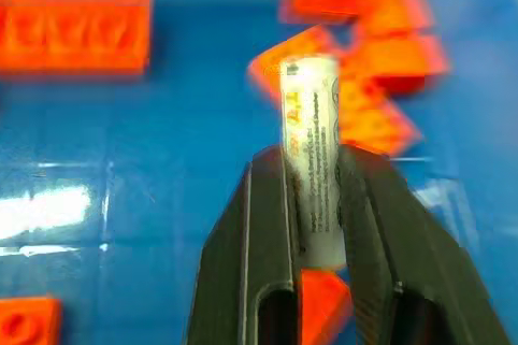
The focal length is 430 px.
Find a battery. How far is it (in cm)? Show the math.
Location: (308, 77)
Edge pixels: (308, 57), (316, 267)
Apparent size = √((316 - 308)² + (267 - 57)²) = 210 px
Physical size ≈ 4.5 cm
Depth = focal length × physical size / apparent size = 430 × 4.5 / 210 = 9.2 cm
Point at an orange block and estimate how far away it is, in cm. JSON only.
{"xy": [33, 30], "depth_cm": 16.5}
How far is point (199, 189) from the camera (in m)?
0.16
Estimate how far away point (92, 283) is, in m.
0.14
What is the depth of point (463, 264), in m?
0.06
